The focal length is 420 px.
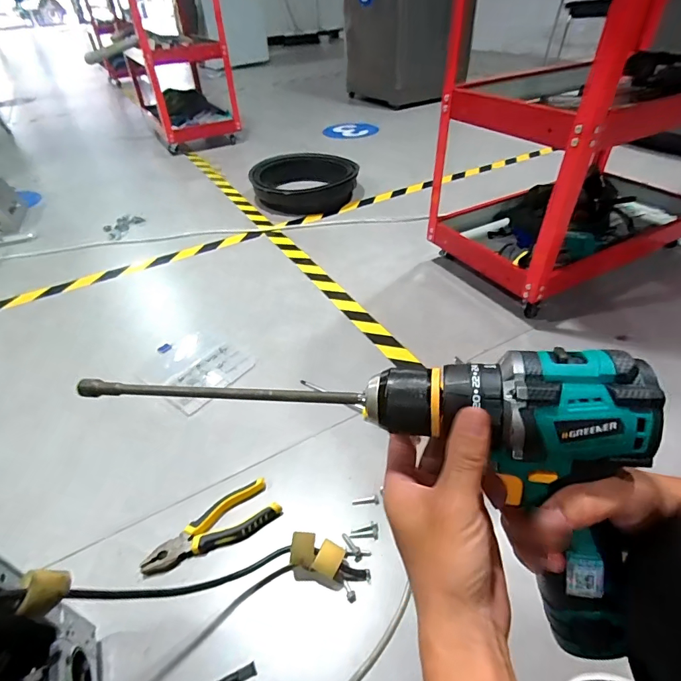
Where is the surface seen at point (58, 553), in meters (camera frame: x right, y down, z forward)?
(-0.400, 0.302, 0.596)

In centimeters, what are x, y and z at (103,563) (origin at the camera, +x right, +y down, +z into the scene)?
(-32.4, 30.5, 57.6)

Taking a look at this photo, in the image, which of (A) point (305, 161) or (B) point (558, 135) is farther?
(A) point (305, 161)

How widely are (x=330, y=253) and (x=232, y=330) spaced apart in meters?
0.372

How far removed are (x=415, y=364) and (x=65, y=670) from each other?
669 mm

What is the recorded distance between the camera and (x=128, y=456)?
2.351 ft

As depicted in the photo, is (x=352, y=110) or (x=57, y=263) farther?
(x=352, y=110)

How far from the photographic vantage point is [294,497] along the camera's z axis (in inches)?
25.20

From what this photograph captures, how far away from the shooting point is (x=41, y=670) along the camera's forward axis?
0.420 m

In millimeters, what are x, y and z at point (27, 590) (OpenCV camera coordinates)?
(-275, 220, 370)

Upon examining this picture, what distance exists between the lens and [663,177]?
156.7cm

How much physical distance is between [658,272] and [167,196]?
5.056 feet

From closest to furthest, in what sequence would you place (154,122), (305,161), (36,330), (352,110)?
(36,330)
(305,161)
(154,122)
(352,110)

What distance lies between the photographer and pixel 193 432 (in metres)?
0.756

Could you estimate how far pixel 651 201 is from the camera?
1111mm

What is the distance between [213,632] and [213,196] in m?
1.402

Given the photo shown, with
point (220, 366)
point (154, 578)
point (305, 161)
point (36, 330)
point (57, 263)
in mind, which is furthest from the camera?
point (305, 161)

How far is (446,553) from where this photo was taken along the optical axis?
215 mm

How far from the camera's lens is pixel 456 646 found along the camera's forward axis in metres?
0.203

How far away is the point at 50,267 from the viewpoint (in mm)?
1202

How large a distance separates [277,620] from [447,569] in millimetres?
405
